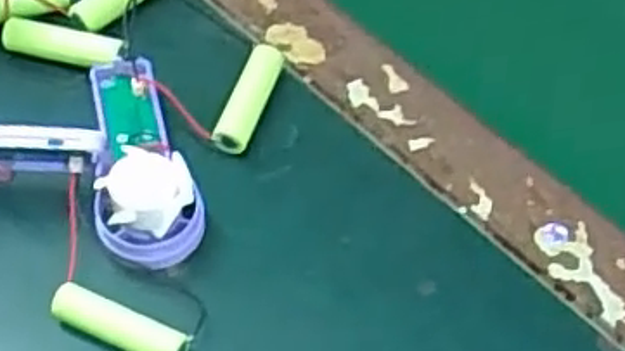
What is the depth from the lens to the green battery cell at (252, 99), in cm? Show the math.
Edges: (274, 47), (223, 152)
Physical size across the line of sight ≈ 4.7 cm
Size in pixels = √((274 − 223)² + (152 − 47)²) = 117 px
Focal length ≈ 1010 px
Depth = focal length × physical size ÷ size in pixels = 1010 × 4.7 ÷ 117 = 40.6 cm
